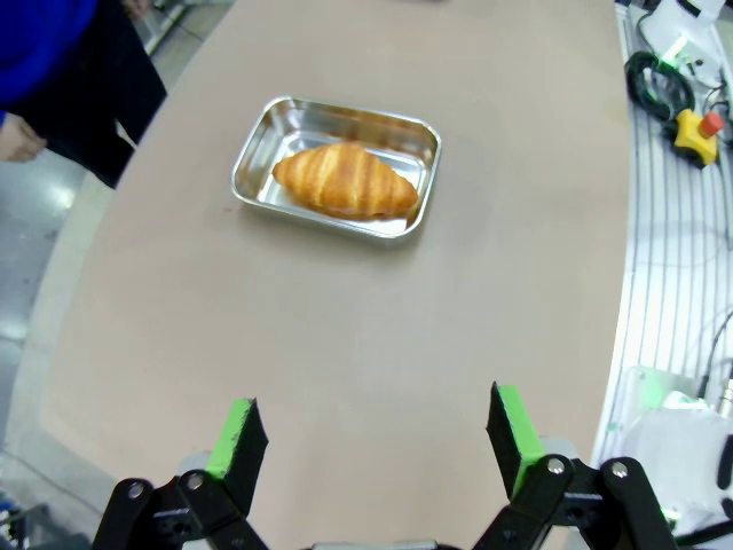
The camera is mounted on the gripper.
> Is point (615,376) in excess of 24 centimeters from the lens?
yes
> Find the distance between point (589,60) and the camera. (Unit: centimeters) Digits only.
47.3
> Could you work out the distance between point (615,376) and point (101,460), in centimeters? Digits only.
65.3
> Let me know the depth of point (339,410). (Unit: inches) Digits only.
14.5
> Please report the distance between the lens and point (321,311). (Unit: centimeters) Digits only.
39.4
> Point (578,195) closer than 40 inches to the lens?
yes
